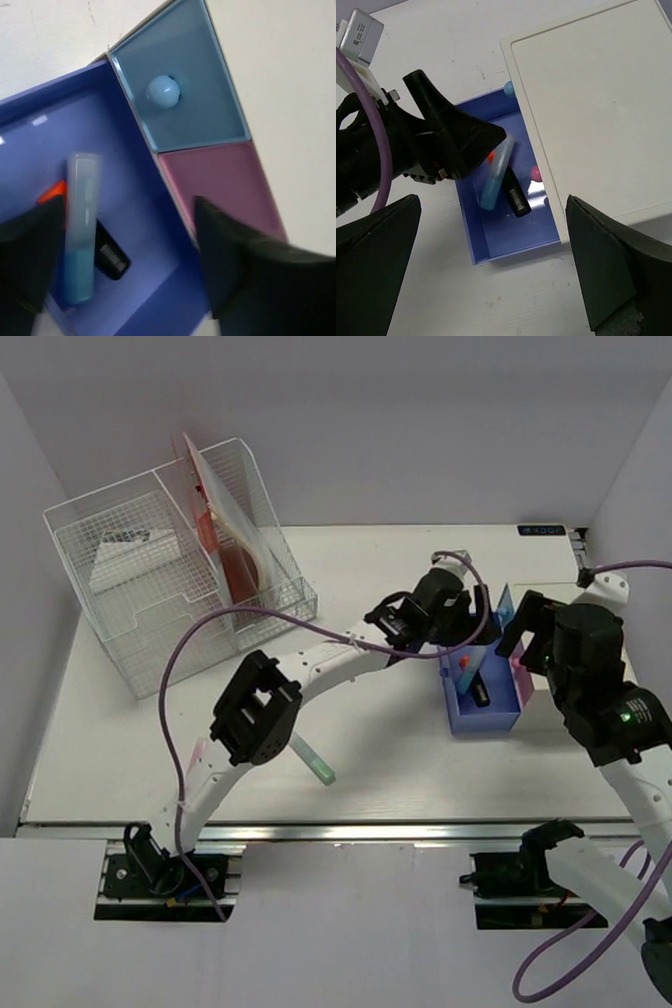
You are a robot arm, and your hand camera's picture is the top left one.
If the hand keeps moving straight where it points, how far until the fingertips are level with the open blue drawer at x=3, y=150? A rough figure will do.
It's 6 cm.
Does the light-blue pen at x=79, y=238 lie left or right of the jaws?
From what I can see, left.
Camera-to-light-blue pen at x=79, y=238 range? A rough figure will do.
Roughly 21 cm from the viewpoint.
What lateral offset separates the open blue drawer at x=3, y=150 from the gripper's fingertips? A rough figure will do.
Something like 10 cm to the left.
